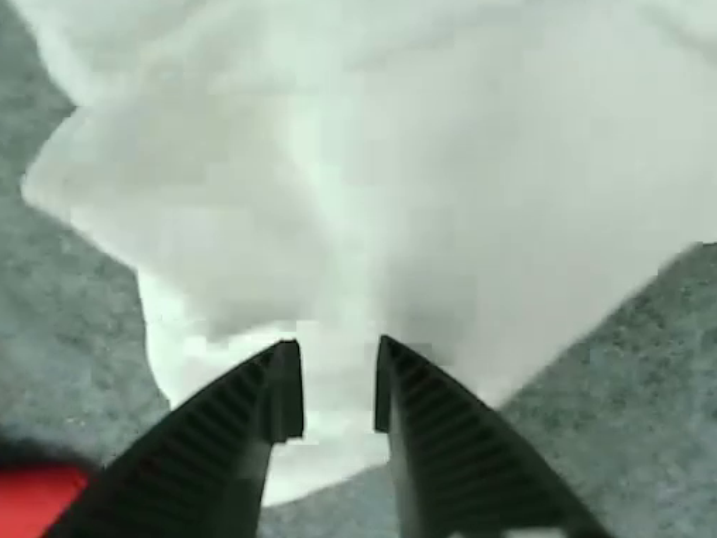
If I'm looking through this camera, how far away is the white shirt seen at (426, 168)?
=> 14.8cm
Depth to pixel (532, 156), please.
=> 14.9cm
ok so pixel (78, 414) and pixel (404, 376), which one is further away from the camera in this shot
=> pixel (78, 414)
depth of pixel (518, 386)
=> 19.2cm
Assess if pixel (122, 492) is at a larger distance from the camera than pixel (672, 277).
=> no
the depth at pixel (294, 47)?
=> 12.9cm
